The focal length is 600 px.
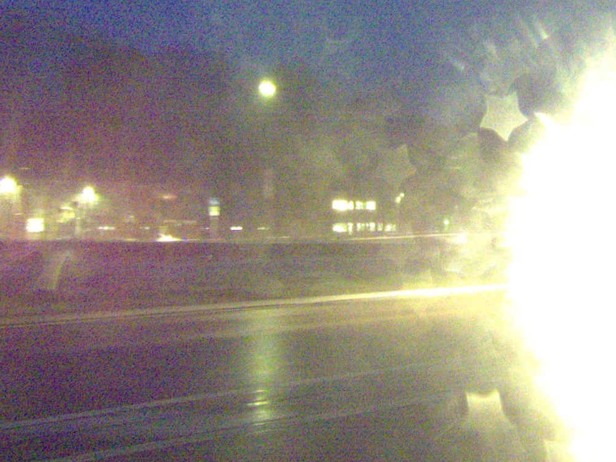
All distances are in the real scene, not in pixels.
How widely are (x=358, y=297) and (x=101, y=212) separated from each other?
33110 millimetres

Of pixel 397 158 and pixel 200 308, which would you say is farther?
pixel 397 158

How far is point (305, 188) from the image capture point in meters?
53.1

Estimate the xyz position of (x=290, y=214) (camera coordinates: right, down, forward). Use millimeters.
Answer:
(-1442, -1368, 52011)

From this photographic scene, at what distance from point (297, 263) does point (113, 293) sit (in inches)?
201

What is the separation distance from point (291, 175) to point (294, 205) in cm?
272

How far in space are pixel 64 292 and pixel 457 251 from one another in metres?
12.7

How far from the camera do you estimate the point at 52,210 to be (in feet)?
135

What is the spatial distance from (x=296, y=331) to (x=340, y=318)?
153cm

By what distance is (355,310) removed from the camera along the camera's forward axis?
10564mm

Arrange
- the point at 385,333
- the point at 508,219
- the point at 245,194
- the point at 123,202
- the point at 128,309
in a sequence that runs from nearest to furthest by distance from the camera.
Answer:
the point at 385,333, the point at 128,309, the point at 123,202, the point at 245,194, the point at 508,219

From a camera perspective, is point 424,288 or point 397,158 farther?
point 397,158

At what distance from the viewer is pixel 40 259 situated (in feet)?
44.1

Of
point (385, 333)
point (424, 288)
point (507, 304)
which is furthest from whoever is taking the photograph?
point (424, 288)

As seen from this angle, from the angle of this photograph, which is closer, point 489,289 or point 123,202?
point 489,289

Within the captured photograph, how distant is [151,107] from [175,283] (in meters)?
38.2

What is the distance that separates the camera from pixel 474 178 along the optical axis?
72134 millimetres

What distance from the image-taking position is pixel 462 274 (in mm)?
15376

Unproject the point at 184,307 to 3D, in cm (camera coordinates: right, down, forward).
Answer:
(-219, 132, 1092)

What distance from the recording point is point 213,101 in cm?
5675

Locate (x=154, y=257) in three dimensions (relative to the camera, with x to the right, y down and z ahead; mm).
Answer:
(-3774, 631, 15189)

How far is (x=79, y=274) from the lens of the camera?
11.2 m

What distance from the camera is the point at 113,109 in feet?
141
